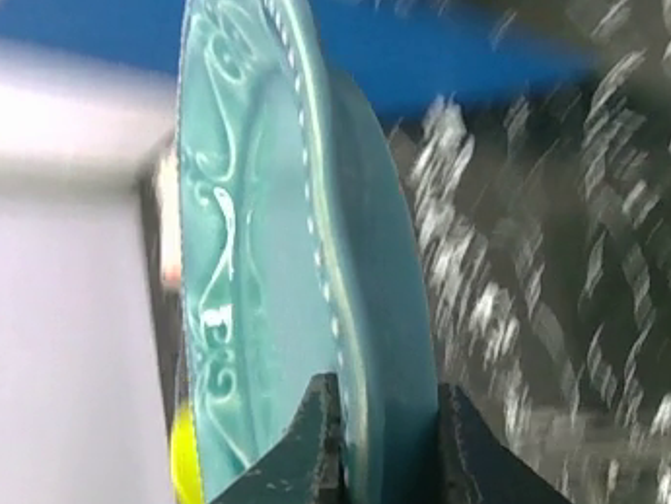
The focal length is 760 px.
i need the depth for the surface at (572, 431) 18.9 inches.
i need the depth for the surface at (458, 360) 22.1 inches.
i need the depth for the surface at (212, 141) 9.1 inches.
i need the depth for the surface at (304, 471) 3.8 inches.
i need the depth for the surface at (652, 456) 17.1 inches.
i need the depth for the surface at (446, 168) 22.8 inches.
